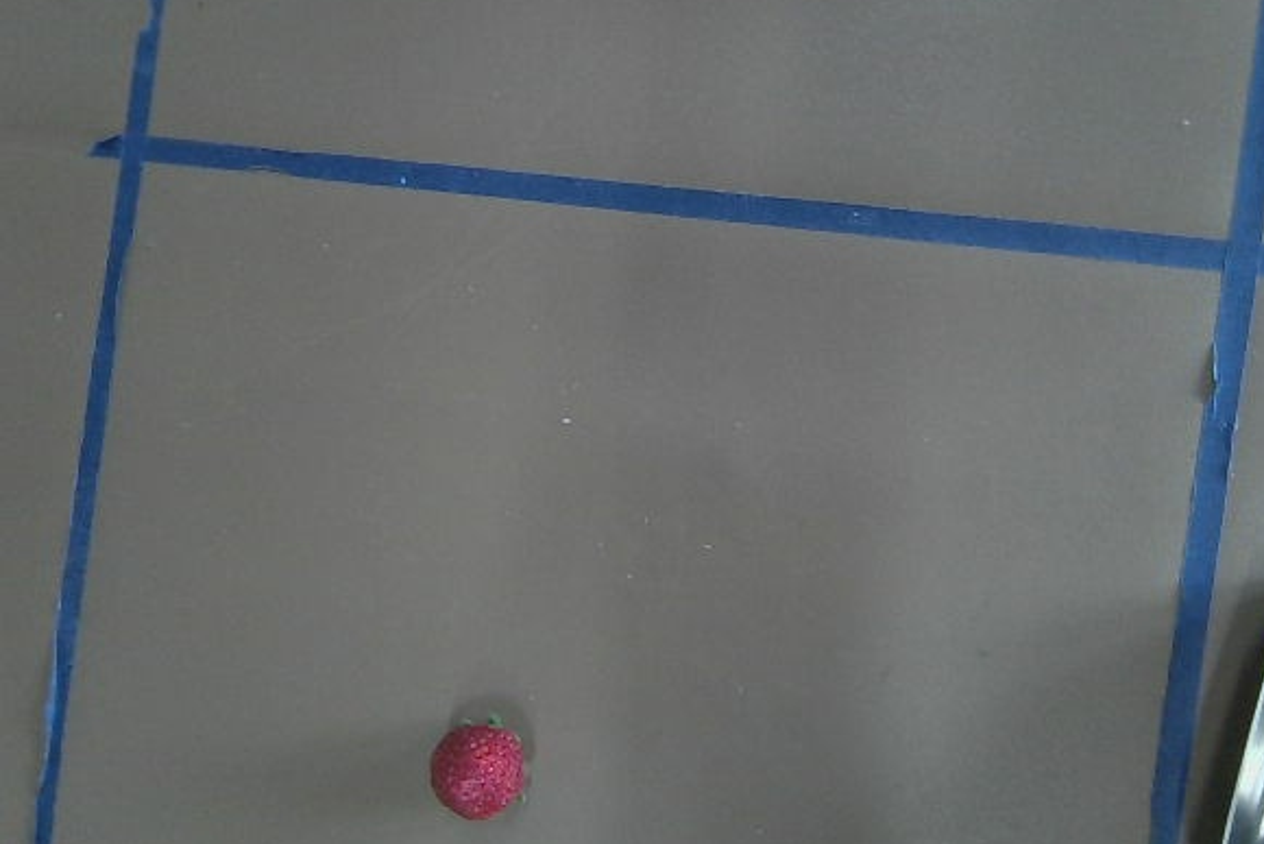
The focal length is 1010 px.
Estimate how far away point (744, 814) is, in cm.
34.6
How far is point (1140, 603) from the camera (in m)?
0.326
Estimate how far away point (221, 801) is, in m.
0.378
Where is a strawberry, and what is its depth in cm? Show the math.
Pixel: (476, 762)
Endpoints: (471, 725), (484, 818)
Apparent size = √((484 - 471)² + (818 - 725)²) = 94 px
True size ≈ 3.1 cm
Distance from the camera = focal length · true size / apparent size = 1010 · 3.1 / 94 = 33.3 cm
